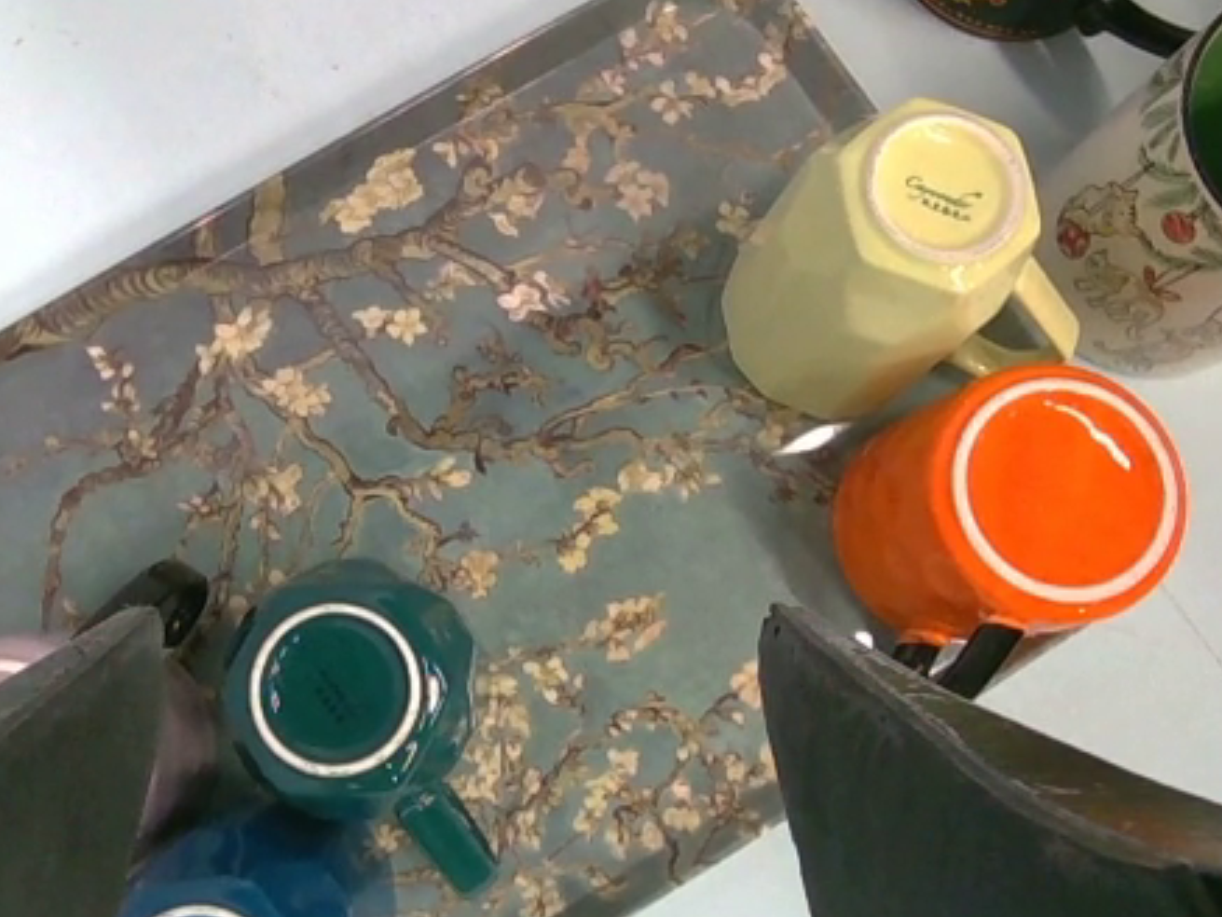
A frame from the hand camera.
Q: If the image were flipped left-to-right, on which side of the orange mug at (x=1013, y=510) would the teal mug at (x=348, y=717) be, left or right?
A: right
Q: If only the right half of the picture were kept, would the yellow mug at (x=871, y=278) be cropped out?
A: no
Q: Along the camera's left-right direction, which way would the teal mug at (x=348, y=717) have to move to get closer to the orange mug at (x=1013, y=510): right or left?
A: right
